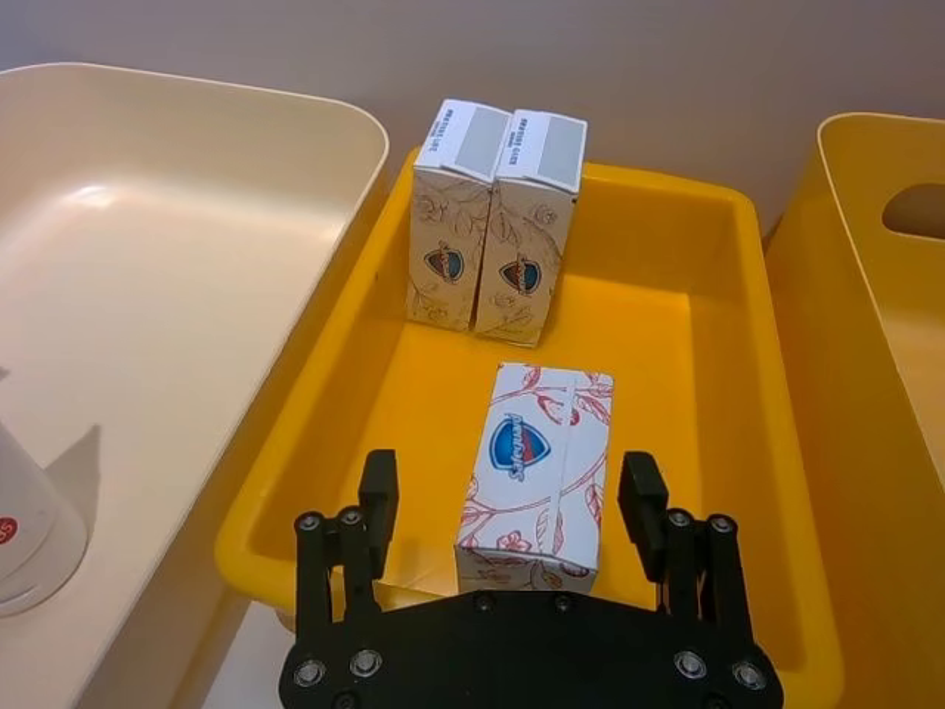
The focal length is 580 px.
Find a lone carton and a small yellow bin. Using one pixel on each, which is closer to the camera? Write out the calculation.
Lone carton: pixel (535, 470), depth ~ 15.2 cm
Small yellow bin: pixel (685, 346), depth ~ 31.8 cm
Comparison: 15.2 < 31.8
Answer: lone carton
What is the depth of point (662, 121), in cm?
29.4
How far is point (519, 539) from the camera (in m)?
0.14
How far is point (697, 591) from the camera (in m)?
0.13
